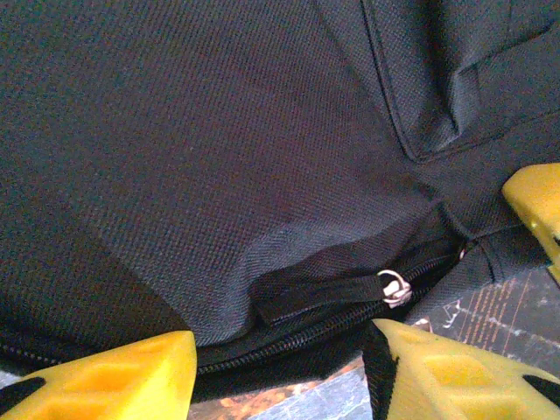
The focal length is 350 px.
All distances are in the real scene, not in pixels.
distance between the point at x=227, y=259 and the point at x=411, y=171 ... 0.08m
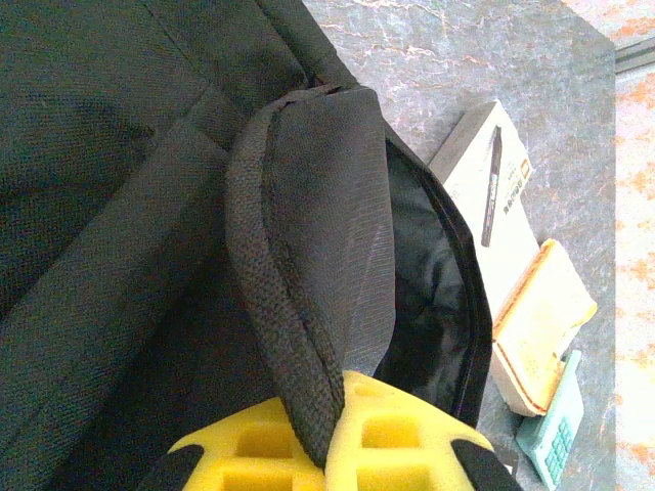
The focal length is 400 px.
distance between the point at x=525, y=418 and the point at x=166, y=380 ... 0.43m
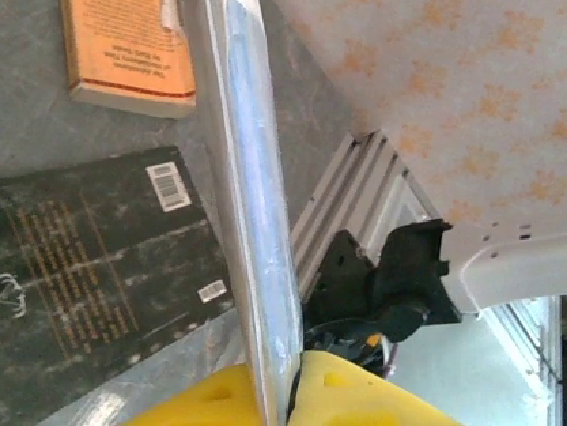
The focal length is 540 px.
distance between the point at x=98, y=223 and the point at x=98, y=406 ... 0.12m
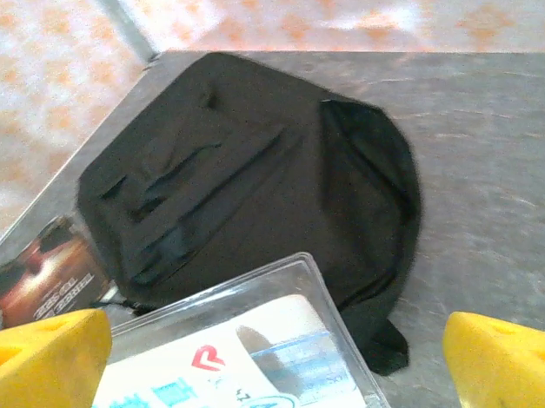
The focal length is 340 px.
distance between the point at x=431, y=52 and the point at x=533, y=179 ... 0.24m
